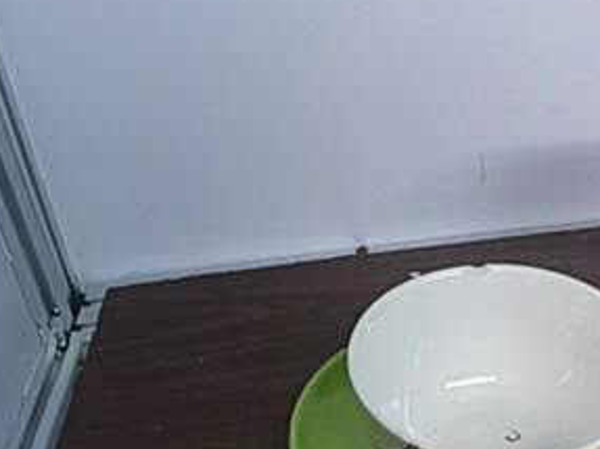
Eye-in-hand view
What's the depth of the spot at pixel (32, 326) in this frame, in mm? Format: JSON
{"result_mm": 467}
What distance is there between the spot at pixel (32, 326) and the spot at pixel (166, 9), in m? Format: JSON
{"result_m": 0.238}
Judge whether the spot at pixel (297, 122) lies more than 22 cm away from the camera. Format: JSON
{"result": true}
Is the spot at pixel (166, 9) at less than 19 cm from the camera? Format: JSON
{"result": false}
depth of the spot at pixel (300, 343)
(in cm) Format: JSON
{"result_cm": 38.8}
